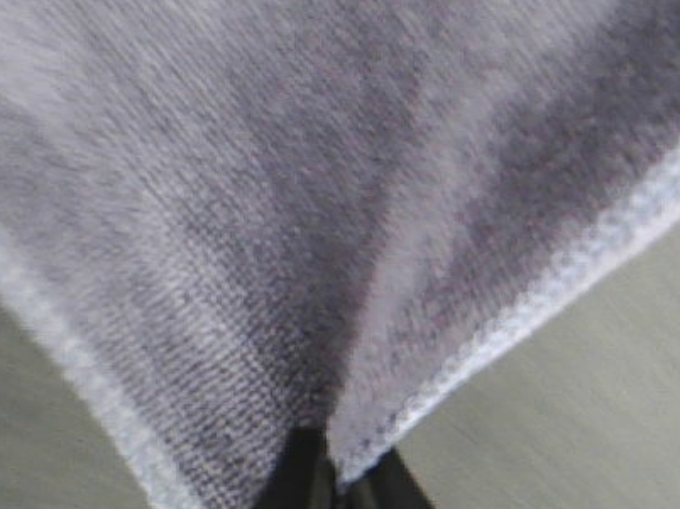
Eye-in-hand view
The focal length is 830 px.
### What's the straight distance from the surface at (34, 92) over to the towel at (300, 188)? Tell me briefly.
Approximately 5 cm.

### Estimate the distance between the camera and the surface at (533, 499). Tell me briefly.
Somewhere near 23 cm.

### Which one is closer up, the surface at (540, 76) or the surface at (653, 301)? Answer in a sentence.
I'd say the surface at (540, 76).

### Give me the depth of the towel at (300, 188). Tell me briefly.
About 15 cm.

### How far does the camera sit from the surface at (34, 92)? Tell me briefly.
Depth: 15 cm.

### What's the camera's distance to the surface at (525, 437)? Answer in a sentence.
I'd say 22 cm.

